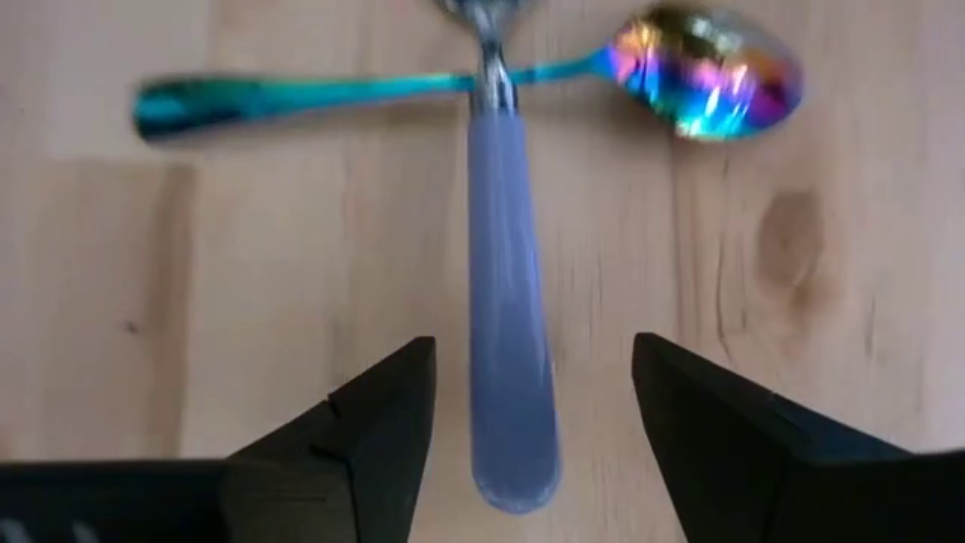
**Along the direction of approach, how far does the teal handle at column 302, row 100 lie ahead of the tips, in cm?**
3.7 centimeters

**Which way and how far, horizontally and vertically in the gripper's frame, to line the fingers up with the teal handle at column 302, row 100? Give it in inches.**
2.3 inches to the left and 2.1 inches up

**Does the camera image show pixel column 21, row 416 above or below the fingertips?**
below

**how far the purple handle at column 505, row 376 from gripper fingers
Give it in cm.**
1.1 centimeters

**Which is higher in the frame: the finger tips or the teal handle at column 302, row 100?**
the teal handle at column 302, row 100

